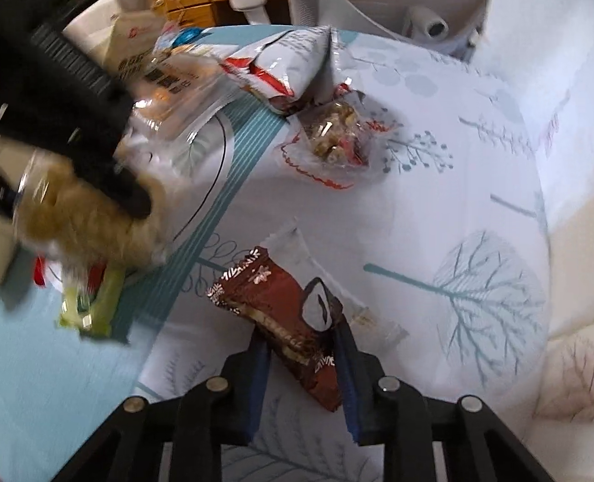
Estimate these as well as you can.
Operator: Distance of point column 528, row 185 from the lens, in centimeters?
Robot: approximately 17.2 centimeters
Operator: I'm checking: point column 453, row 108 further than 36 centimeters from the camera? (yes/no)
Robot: no
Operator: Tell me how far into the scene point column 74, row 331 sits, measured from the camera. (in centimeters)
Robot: approximately 14.1 centimeters
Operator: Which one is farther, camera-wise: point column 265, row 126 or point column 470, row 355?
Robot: point column 265, row 126
